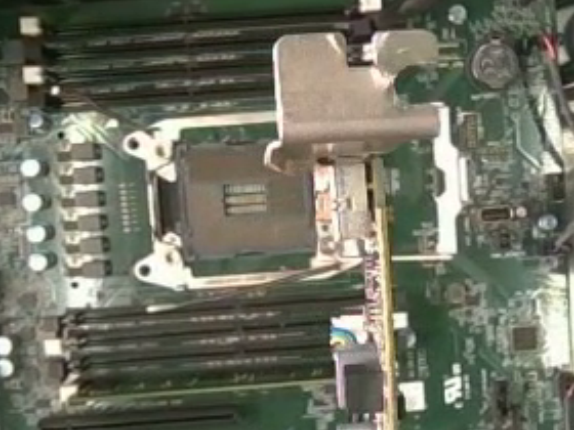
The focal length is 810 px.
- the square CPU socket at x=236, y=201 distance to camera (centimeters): 35.9
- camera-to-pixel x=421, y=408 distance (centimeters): 36.1
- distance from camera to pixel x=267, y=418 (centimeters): 36.1
